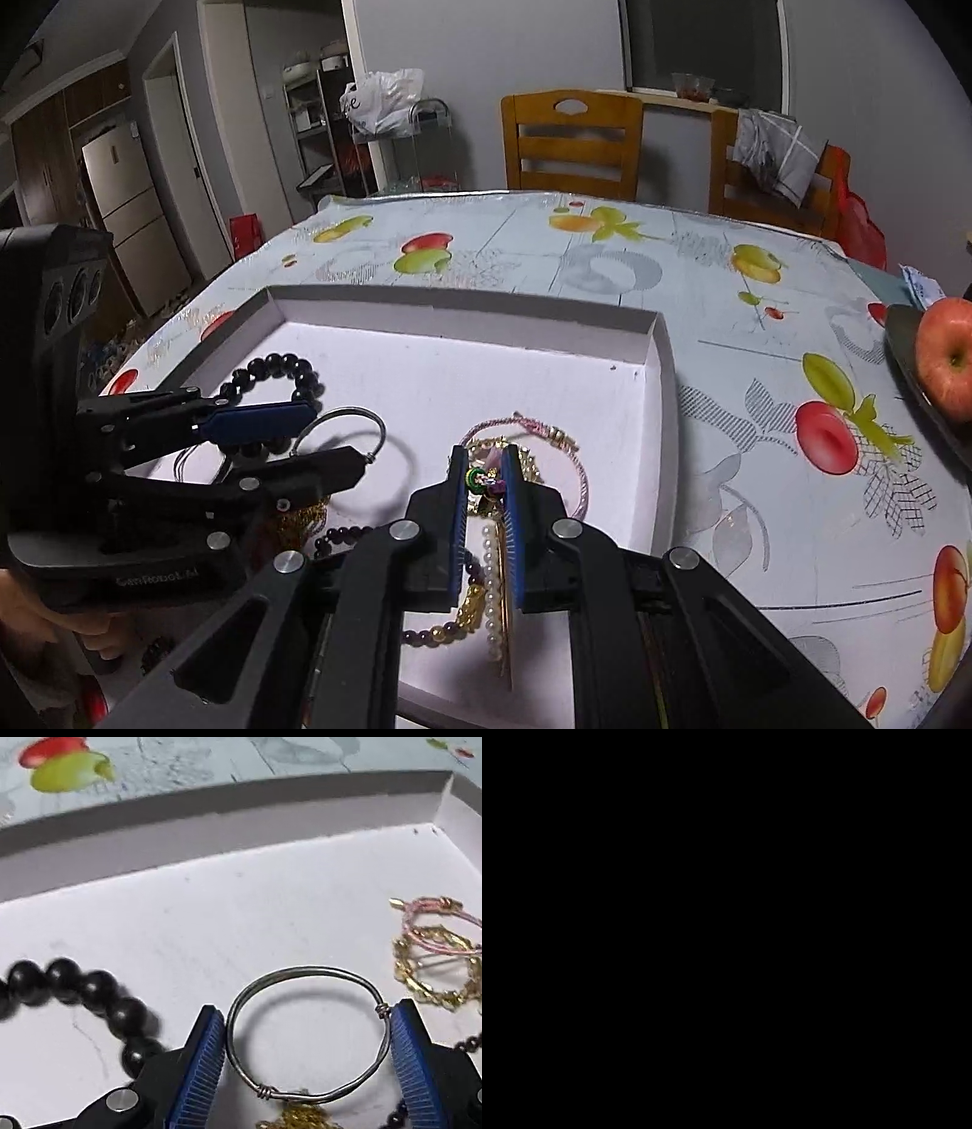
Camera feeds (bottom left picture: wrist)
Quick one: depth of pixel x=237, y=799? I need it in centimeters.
Looks like 18cm.
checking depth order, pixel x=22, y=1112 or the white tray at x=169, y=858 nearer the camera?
Pixel x=22, y=1112 is closest.
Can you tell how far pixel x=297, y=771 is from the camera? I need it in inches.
Roughly 10in.
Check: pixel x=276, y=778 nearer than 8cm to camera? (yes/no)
No
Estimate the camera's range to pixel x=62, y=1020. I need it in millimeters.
Looks like 143mm.
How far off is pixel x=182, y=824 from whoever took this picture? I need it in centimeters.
Pixel x=182, y=824 sits about 18cm away.
